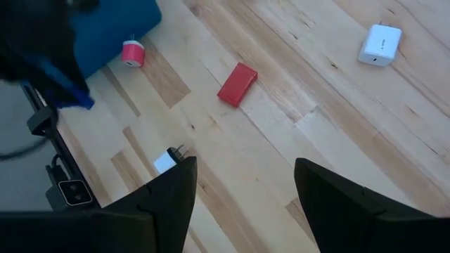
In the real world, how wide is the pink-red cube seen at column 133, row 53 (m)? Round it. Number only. 0.04
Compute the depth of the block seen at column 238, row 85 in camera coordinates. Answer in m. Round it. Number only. 0.35
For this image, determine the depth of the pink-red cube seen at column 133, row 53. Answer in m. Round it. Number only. 0.38
